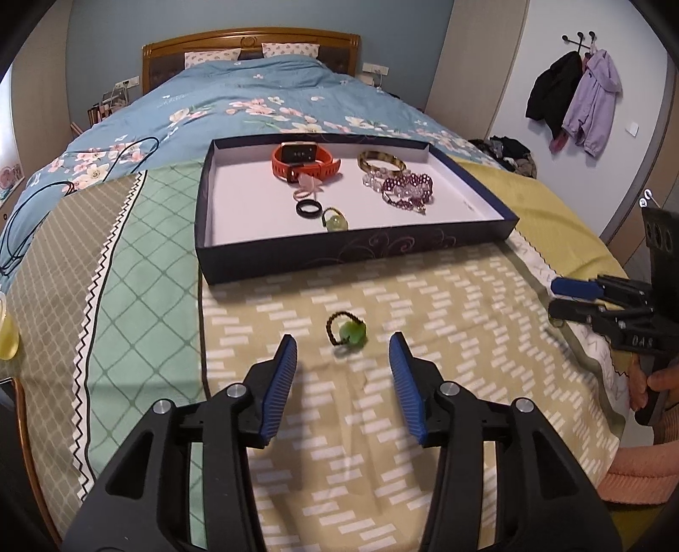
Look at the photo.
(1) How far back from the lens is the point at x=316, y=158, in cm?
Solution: The camera is 27.9 cm from the point at x=316, y=158.
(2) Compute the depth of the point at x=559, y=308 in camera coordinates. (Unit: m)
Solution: About 0.155 m from the camera.
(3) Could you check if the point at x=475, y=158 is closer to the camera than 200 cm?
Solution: Yes
